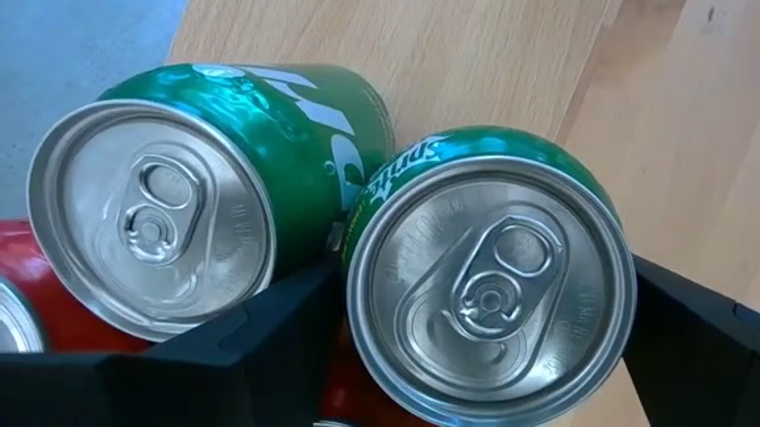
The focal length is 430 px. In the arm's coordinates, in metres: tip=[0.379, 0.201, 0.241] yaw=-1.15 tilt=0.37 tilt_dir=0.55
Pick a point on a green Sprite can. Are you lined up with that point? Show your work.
Green Sprite can: pixel (488, 257)
Where the gripper would land: (464, 268)
Error right in the picture ≈ 0.004 m
Error up in the picture ≈ 0.006 m
Picture right, in the arm's axes = (cos(yaw), sin(yaw)) = (cos(-1.15), sin(-1.15)) = (0.408, -0.913)
Picture up, in the arm's axes = (-sin(yaw), cos(yaw)) = (0.913, 0.408)
Move = error right × picture right + error up × picture up = 0.004 × (0.408, -0.913) + 0.006 × (0.913, 0.408) = (0.007, -0.001) m
Target = tip + move = (0.379, 0.201) + (0.007, -0.001) = (0.386, 0.200) m
Distance to move = √(0.007² + (-0.001)²) = 0.007 m
Lined up (within 0.02 m)? 0.007 < 0.02, so yes
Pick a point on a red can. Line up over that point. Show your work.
Red can: pixel (74, 328)
Where the gripper would land: (464, 268)
Error right in the picture ≈ -0.093 m
Error up in the picture ≈ -0.012 m
Picture right, in the arm's axes = (cos(yaw), sin(yaw)) = (cos(-1.15), sin(-1.15)) = (0.408, -0.913)
Picture up, in the arm's axes = (-sin(yaw), cos(yaw)) = (0.913, 0.408)
Move = error right × picture right + error up × picture up = -0.093 × (0.408, -0.913) + (-0.012) × (0.913, 0.408) = (-0.049, 0.080) m
Target = tip + move = (0.379, 0.201) + (-0.049, 0.080) = (0.330, 0.281) m
Distance to move = √((-0.049)² + 0.080²) = 0.094 m
Lined up to begin with (within 0.02 m)? 0.094 ≥ 0.02, so no
